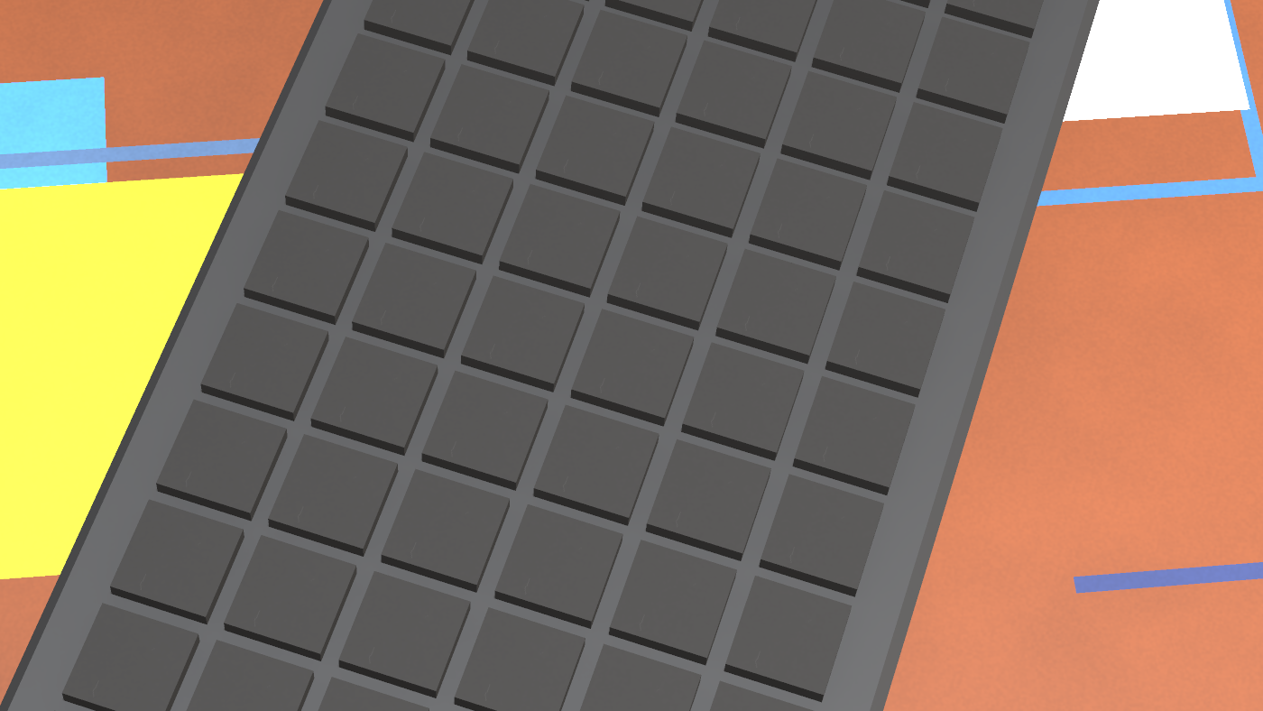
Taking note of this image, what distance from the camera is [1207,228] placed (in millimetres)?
542

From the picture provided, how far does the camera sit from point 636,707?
0.475 meters

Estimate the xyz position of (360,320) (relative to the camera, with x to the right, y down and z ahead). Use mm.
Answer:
(-45, -6, 505)

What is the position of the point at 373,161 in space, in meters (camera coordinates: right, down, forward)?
(-0.044, -0.033, 0.520)

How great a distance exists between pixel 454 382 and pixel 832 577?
0.069 meters

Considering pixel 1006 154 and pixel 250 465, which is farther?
pixel 1006 154

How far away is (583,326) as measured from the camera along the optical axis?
51.0 cm

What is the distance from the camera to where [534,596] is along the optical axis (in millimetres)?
483

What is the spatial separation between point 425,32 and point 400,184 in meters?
0.030

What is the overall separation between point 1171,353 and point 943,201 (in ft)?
0.156

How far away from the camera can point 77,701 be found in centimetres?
47.3

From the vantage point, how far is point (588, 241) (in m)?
0.515

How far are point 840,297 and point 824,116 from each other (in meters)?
0.034

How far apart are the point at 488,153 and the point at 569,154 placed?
0.014 meters

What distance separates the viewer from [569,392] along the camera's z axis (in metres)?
0.504

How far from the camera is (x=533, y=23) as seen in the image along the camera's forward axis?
535 mm

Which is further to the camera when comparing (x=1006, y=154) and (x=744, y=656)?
(x=1006, y=154)

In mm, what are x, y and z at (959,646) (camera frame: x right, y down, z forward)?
(53, 47, 501)

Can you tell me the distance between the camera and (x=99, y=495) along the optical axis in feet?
1.616

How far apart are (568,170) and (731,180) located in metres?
0.028
